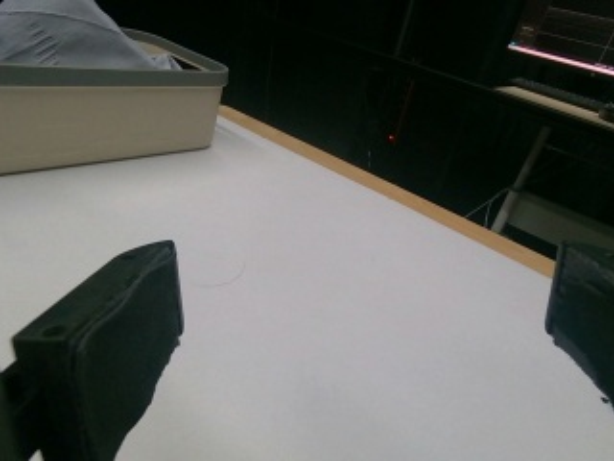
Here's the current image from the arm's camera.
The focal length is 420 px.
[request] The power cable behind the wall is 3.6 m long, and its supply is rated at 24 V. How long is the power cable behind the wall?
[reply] The power cable is 3.6 m long.
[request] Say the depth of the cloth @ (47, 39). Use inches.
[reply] Around 14.8 inches.
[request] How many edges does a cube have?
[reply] A cube has 12 edges.
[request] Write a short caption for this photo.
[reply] Open gripper over a white table
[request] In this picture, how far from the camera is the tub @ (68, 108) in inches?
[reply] Around 13.8 inches.
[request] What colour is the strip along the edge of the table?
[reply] The strip along the table's edge is a light orange-brown.
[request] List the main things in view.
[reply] Gripper jaws, white table, bin, grey cloth, part of a screen
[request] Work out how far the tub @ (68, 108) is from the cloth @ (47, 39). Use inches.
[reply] Around 3.1 inches.
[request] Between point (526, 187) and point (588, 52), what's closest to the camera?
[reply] Point (588, 52).
